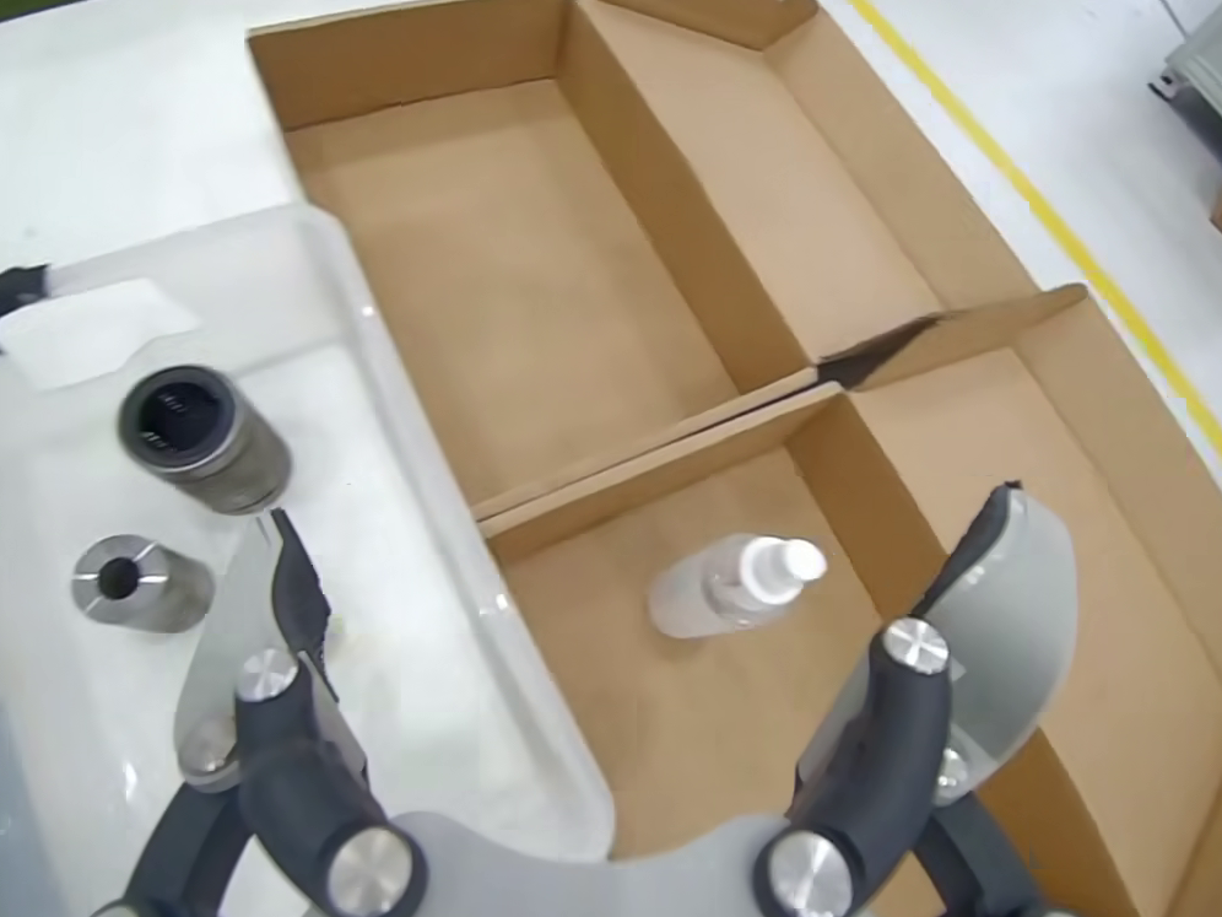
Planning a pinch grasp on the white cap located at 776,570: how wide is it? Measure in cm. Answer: 3
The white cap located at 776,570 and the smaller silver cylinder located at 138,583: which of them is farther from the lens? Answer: smaller silver cylinder
